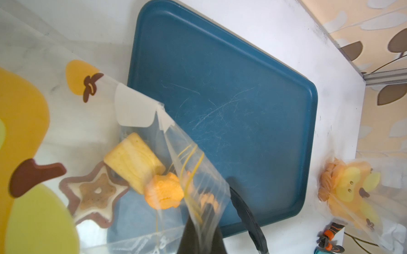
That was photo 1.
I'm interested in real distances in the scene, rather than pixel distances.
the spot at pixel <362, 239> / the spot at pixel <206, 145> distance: 0.71 meters
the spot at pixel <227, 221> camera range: 0.24 meters
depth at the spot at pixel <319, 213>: 0.42 meters
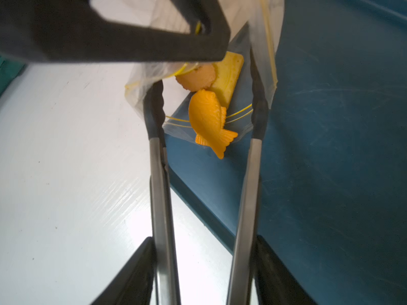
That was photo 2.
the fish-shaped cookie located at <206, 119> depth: 0.16 meters
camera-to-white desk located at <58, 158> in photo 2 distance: 0.22 meters
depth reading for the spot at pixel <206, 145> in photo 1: 0.21 meters
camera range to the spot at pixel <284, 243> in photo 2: 0.15 meters
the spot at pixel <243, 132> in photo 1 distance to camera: 0.24 meters
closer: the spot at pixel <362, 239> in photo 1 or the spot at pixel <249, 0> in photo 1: The spot at pixel <249, 0> in photo 1
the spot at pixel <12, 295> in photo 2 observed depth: 0.20 meters
